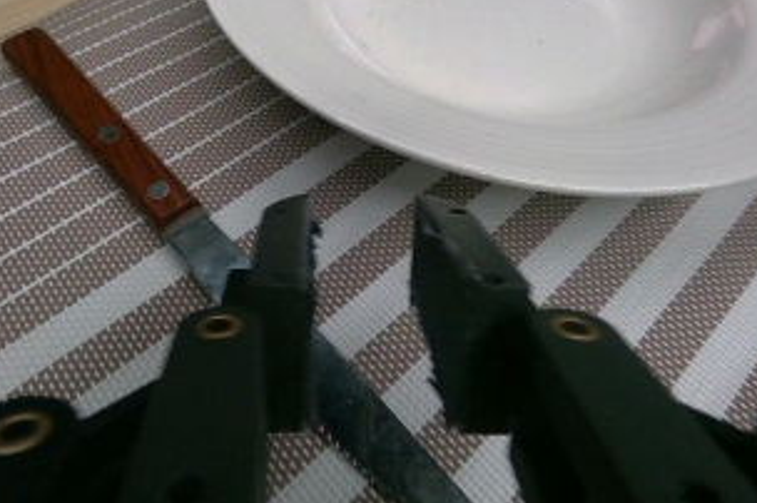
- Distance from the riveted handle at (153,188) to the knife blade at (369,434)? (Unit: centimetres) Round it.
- 9 centimetres
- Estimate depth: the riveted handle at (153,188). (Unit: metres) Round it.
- 0.15 metres
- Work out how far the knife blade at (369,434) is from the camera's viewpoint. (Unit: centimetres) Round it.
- 12 centimetres
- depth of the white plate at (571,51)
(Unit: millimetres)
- 189 millimetres
